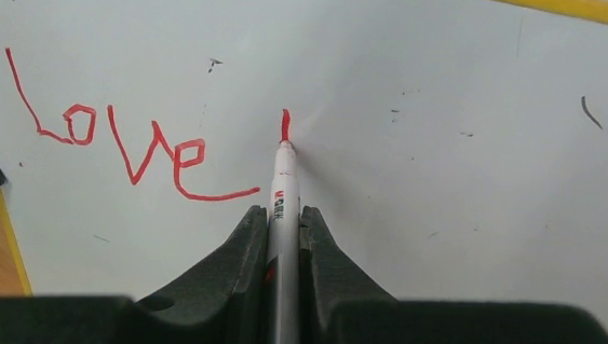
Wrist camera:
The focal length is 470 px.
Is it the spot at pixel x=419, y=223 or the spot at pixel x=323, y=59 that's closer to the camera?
spot at pixel x=323, y=59
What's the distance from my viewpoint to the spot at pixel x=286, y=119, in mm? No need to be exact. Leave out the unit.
183
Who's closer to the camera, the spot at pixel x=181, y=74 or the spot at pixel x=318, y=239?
spot at pixel x=318, y=239
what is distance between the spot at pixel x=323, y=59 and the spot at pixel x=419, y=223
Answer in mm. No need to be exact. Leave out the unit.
77
